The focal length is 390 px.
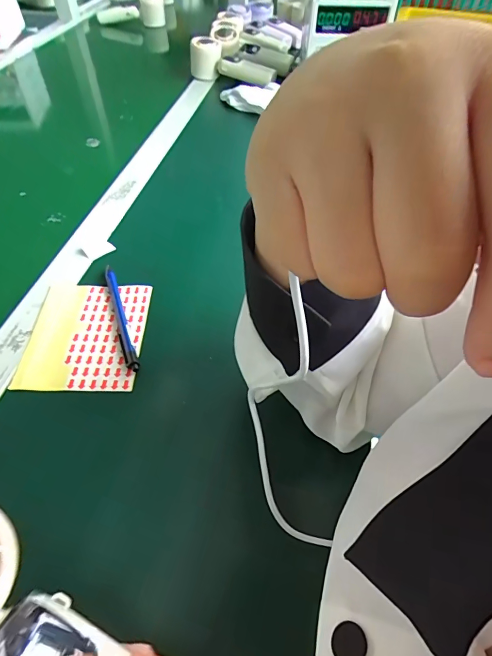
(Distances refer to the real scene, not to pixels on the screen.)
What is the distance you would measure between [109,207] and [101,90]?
878 mm

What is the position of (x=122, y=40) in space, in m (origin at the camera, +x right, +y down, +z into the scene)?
(-0.323, -0.754, 1.020)

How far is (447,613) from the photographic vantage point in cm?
15.9

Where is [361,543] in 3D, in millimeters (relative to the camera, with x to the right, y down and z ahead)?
(63, 118, 214)

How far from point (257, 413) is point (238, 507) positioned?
0.106 meters

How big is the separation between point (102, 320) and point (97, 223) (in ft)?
0.490

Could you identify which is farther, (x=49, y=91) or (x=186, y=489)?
(x=49, y=91)

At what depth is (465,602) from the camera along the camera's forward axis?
6.18 inches

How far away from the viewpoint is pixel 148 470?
0.312 m

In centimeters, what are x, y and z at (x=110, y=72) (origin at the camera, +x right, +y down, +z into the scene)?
(-37.8, -71.5, 109.1)

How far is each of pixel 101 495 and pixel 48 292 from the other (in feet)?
0.678

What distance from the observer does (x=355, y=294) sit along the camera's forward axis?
0.316ft

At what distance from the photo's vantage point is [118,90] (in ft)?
3.695

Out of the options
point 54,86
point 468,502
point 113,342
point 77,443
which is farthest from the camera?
point 54,86

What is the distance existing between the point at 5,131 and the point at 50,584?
96.3 cm

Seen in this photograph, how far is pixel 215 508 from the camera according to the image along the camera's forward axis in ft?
1.007

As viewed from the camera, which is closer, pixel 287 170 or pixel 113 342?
pixel 287 170

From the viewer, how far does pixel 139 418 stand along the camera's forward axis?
0.319 meters

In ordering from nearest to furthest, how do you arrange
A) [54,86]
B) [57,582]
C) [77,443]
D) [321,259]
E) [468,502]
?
[321,259], [468,502], [57,582], [77,443], [54,86]

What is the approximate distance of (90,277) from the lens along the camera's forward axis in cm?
40.7

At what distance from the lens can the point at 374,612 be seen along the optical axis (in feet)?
0.665

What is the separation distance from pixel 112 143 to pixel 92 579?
123.6cm

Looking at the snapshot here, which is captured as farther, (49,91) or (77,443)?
(49,91)
